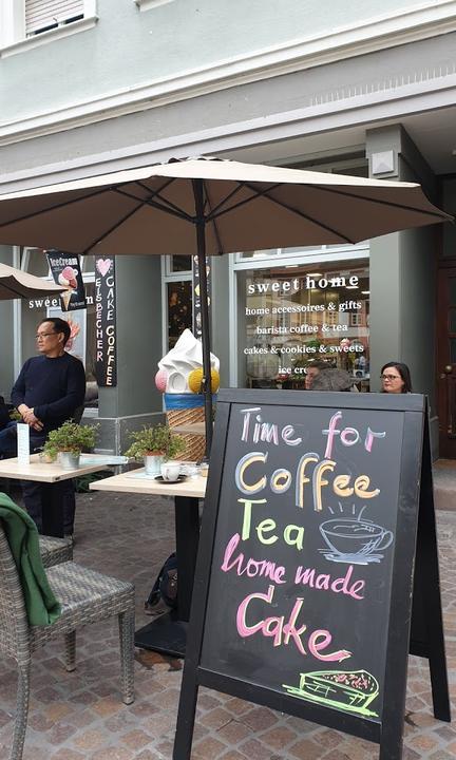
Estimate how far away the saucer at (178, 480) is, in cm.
324.0
